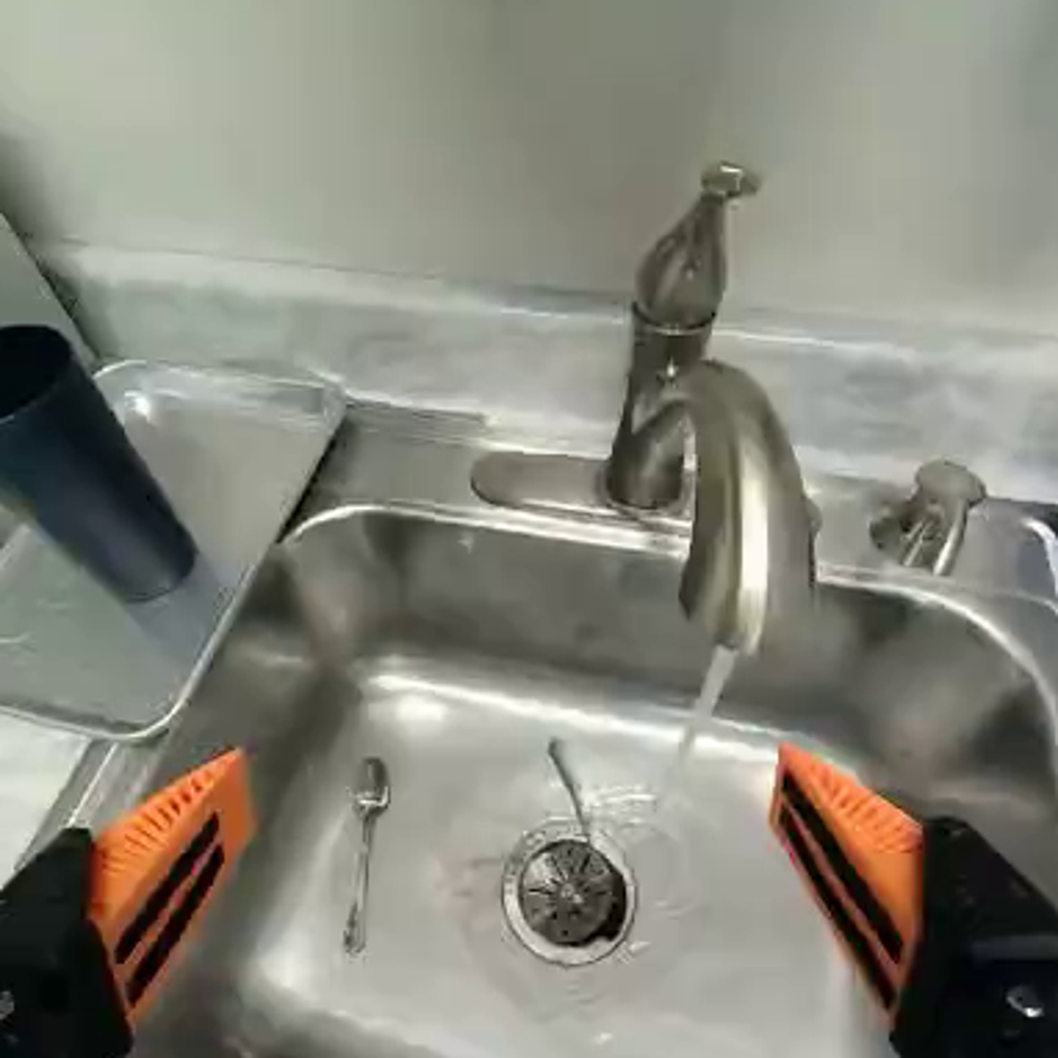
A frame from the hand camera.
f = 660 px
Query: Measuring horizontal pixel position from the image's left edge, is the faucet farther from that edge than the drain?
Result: yes
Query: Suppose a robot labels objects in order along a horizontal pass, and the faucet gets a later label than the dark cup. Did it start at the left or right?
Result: left
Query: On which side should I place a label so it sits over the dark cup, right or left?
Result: left
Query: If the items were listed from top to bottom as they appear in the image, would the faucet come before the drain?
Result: yes
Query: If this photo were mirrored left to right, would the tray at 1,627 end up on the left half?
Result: no
